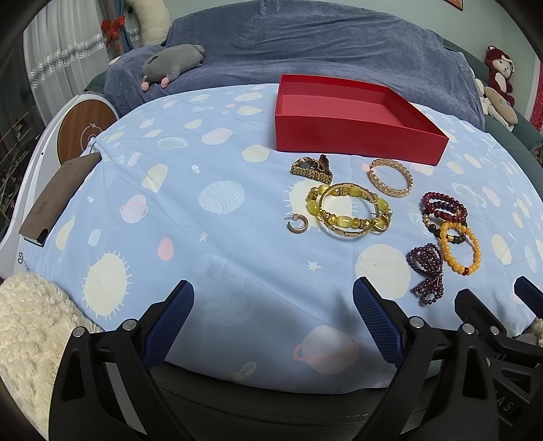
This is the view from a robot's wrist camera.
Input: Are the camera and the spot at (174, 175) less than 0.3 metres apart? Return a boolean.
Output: True
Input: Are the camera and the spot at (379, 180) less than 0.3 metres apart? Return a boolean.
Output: True
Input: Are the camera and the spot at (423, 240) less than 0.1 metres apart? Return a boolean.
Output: False
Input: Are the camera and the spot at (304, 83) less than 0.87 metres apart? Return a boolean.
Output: True
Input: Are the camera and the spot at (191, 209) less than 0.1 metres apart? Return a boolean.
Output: False
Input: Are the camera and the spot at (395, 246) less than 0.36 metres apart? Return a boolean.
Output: True
